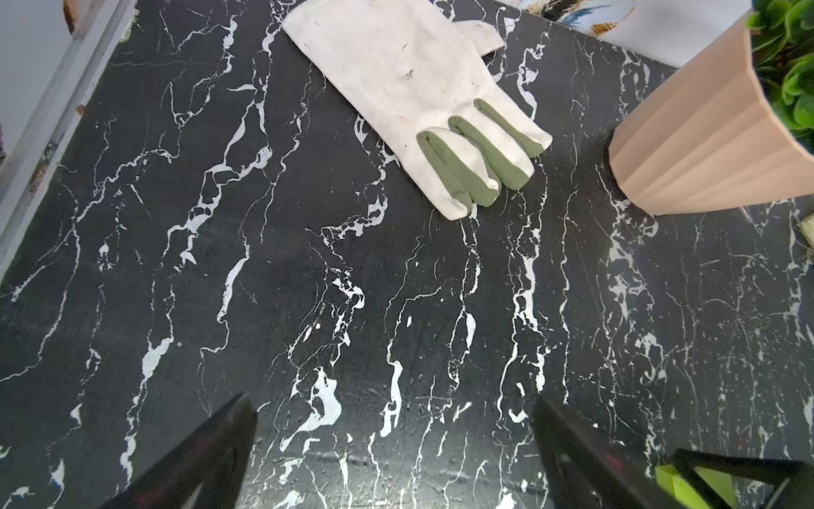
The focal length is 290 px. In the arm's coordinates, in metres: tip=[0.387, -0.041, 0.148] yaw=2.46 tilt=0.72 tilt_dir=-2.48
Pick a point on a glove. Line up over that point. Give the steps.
Glove: at (402, 64)
Spot straight below the gripper: (366, 357)
Gap right in the image ≈ 0.029 m
Gap up in the image ≈ 0.255 m
Image right, in the arm's axes = (cos(yaw), sin(yaw)) = (cos(2.46), sin(2.46)) = (-0.777, 0.630)
Image up, in the arm's axes = (-sin(yaw), cos(yaw)) = (-0.630, -0.777)
Move = gap right × image right + gap up × image up = 0.029 × (-0.777, 0.630) + 0.255 × (-0.630, -0.777) = (-0.183, -0.180) m
Target = tip + move = (0.387, -0.041) + (-0.183, -0.180) = (0.204, -0.221) m
Distance to move = √((-0.183)² + (-0.180)²) = 0.257 m
Lined up to begin with (within 0.02 m)? 0.257 ≥ 0.02, so no
